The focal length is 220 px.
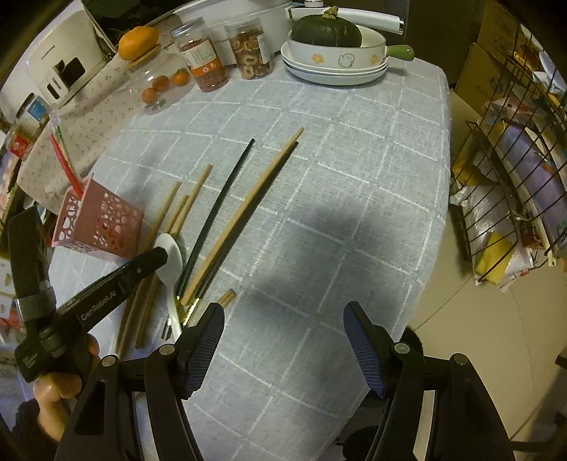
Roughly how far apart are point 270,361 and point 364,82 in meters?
0.369

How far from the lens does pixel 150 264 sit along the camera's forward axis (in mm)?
171

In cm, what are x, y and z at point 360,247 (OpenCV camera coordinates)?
(6.9, -0.2, 18.9)

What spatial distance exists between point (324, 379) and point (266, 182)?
200mm

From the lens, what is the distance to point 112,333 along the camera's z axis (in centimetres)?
20.8

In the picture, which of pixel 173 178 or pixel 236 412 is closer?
pixel 236 412

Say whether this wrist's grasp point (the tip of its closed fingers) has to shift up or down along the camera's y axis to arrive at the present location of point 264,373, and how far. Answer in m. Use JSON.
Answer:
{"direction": "down", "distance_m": 0.075}

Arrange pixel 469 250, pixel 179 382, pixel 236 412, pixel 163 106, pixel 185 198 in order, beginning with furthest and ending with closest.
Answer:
pixel 469 250 → pixel 163 106 → pixel 185 198 → pixel 236 412 → pixel 179 382

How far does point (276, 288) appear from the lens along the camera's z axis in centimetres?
19.2

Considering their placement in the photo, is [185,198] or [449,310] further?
[449,310]

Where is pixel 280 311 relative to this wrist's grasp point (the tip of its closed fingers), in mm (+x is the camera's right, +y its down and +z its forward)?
(-5, 17, 57)

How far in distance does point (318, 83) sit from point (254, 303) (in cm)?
31.6

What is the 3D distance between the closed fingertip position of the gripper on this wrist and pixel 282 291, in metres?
0.062

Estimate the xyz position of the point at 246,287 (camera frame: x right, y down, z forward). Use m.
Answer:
(-0.036, 0.035, 0.197)

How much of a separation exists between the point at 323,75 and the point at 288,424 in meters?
0.409

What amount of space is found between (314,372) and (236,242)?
0.465ft

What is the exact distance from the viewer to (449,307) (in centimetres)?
37.9

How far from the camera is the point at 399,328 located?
6.47 inches

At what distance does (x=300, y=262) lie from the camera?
0.195m

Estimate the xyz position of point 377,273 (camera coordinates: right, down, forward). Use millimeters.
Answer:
(82, 22, 181)

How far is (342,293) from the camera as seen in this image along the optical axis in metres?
0.182

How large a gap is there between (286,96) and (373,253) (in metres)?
0.246

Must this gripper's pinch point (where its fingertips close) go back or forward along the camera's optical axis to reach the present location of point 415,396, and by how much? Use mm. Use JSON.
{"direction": "back", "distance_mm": 81}

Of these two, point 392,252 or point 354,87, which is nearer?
point 392,252

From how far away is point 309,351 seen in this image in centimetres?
17.2

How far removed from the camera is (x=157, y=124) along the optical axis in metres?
0.298

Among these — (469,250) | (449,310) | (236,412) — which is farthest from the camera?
(449,310)
